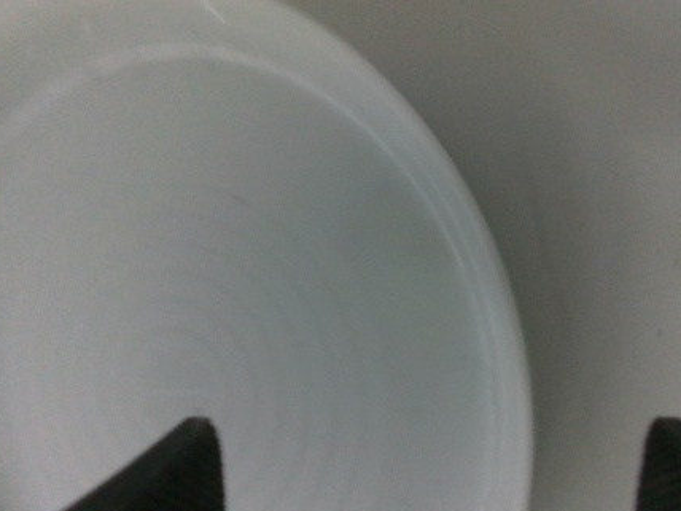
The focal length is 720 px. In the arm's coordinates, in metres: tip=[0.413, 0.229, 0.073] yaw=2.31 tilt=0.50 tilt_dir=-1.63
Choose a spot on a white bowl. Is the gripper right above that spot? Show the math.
White bowl: pixel (188, 241)
Spot straight below the gripper: (505, 414)
Gap right in the image ≈ -0.079 m
Gap up in the image ≈ 0.042 m
Image right, in the arm's axes = (cos(yaw), sin(yaw)) = (cos(2.31), sin(2.31)) = (-0.674, 0.739)
Image up, in the arm's axes = (-sin(yaw), cos(yaw)) = (-0.739, -0.674)
Move = gap right × image right + gap up × image up = -0.079 × (-0.674, 0.739) + 0.042 × (-0.739, -0.674) = (0.022, -0.087) m
New position = tip + move = (0.413, 0.229) + (0.022, -0.087) = (0.435, 0.142) m
Length of the move = √(0.022² + (-0.087)²) = 0.090 m
Lined up (within 0.02 m)? 0.090 ≥ 0.02, so no
